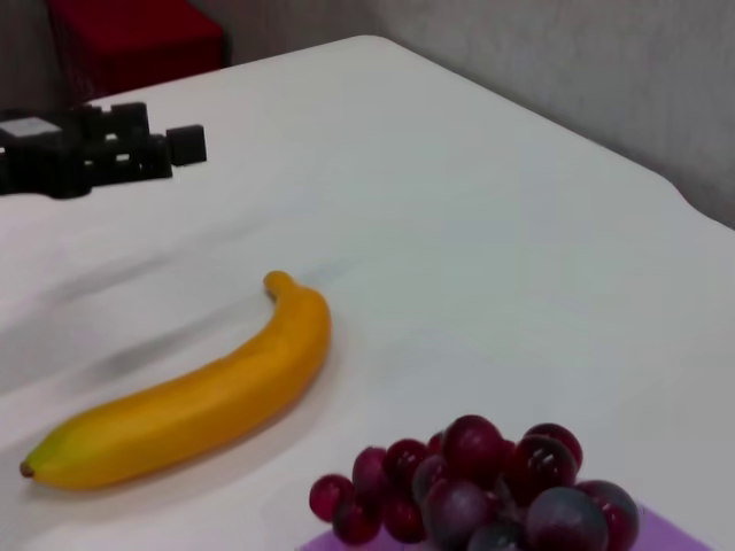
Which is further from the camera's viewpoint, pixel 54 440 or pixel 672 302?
pixel 672 302

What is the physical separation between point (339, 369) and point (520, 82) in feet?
1.448

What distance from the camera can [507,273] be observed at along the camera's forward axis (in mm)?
500

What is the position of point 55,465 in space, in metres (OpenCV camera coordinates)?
(-0.150, 0.089, 0.329)

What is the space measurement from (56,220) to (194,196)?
101 millimetres

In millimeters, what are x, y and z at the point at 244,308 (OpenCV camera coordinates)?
(-86, 20, 455)

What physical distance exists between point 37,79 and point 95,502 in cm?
139.1

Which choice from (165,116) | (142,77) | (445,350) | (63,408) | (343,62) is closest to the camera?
(63,408)

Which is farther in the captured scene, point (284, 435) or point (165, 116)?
point (165, 116)

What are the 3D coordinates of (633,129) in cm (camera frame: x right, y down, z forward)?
(23.6, -13.5, 63.9)

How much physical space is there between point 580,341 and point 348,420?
164mm

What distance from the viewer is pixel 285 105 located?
69.5 centimetres

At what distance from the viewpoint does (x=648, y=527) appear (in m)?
0.280

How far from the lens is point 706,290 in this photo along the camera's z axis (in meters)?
0.496

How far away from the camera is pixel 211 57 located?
1188mm

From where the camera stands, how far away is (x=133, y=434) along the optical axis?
1.108 feet

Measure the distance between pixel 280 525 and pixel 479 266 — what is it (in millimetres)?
243

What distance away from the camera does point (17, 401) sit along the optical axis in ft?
1.264

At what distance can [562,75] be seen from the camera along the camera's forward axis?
2.235 ft

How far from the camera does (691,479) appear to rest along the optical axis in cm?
37.1

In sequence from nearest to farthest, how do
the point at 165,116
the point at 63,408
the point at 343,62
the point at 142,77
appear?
the point at 63,408
the point at 165,116
the point at 343,62
the point at 142,77

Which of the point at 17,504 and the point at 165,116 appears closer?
the point at 17,504

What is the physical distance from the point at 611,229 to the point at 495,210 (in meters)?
0.091
